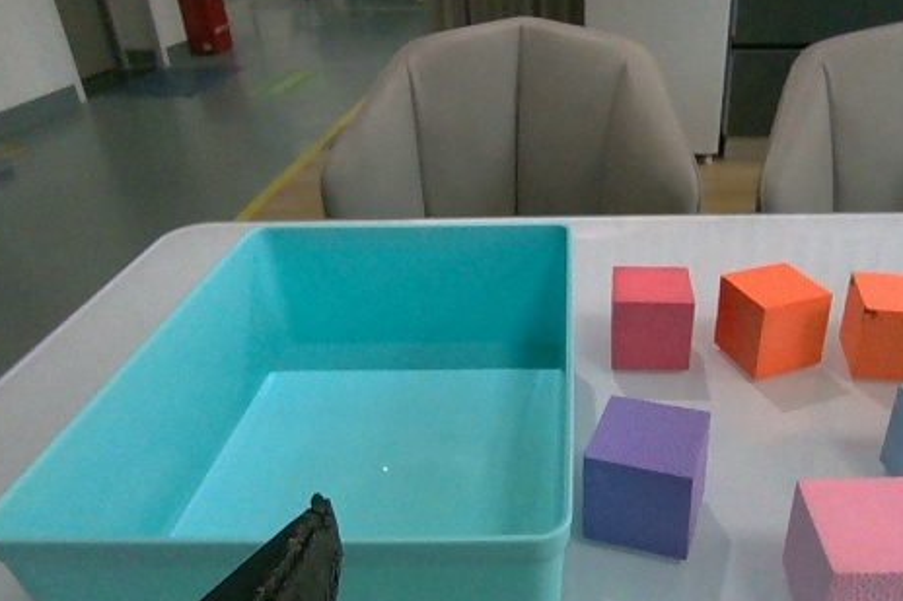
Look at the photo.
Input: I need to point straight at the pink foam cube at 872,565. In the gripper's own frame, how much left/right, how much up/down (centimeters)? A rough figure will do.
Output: 13 centimeters to the right and 19 centimeters down
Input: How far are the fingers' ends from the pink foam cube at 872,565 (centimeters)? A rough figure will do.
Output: ~28 centimeters
